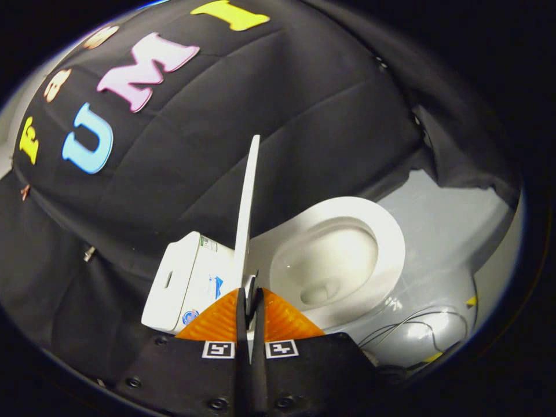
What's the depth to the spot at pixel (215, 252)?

53.2 centimetres

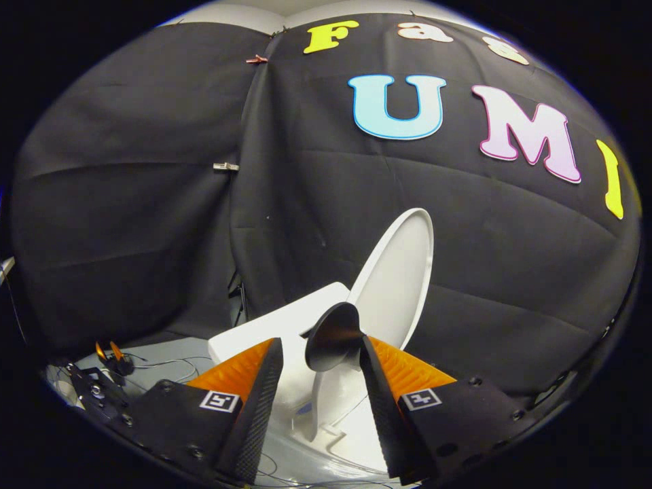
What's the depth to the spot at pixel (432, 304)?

62.0 centimetres

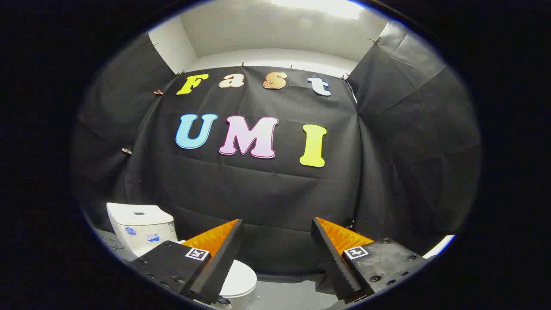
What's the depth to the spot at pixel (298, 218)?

74.5 centimetres

